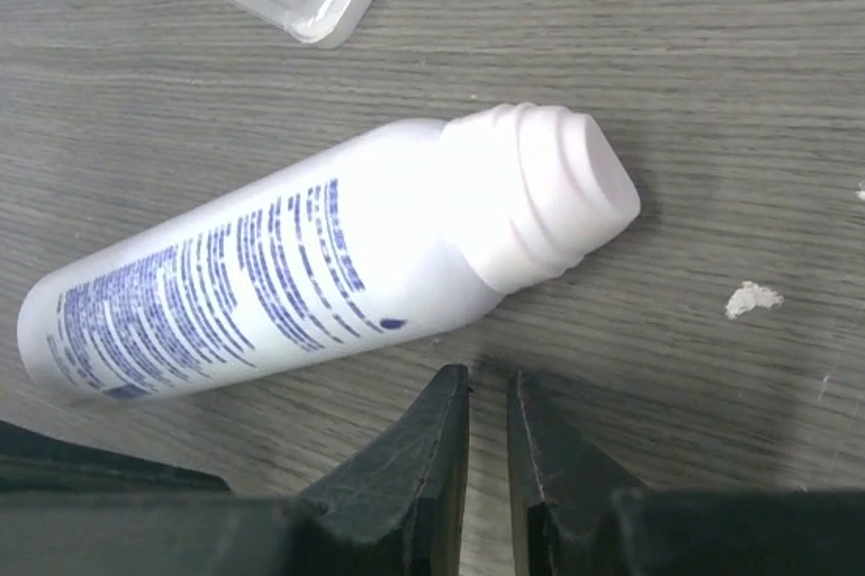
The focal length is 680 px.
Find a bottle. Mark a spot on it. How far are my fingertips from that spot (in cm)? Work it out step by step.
Where the fingertips would meet: pixel (484, 389), depth: about 14.9 cm
Bottle: pixel (366, 251), depth: about 12.1 cm
Forward = object depth - fingertip depth = 12.1 - 14.9 = -2.8 cm
Right of the fingertips: about -2.1 cm
Down from the fingertips: about -2.8 cm
Total distance = sqrt(forward^2 + right^2 + down^2) = sqrt((-2.8)^2 + (-2.1)^2 + (-2.8)^2) = 4.5 cm
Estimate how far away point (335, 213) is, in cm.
12.3
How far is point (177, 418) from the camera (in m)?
0.207
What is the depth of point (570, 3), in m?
0.150
